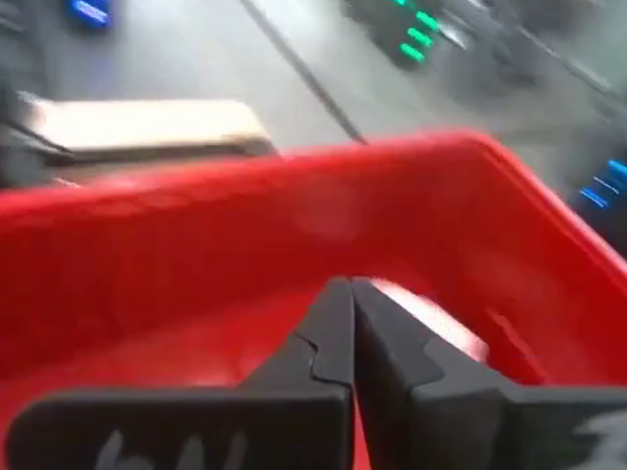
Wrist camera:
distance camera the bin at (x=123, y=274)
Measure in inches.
Roughly 13.6in from the viewpoint.
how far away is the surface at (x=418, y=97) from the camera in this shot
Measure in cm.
The surface at (x=418, y=97) sits about 308.4cm away.
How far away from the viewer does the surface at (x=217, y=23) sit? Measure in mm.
The depth is 2829mm.
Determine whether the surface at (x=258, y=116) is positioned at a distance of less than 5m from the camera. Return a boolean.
True
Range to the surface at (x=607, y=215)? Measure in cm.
Around 238.9cm.
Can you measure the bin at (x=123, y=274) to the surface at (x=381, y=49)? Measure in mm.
Around 3468mm.
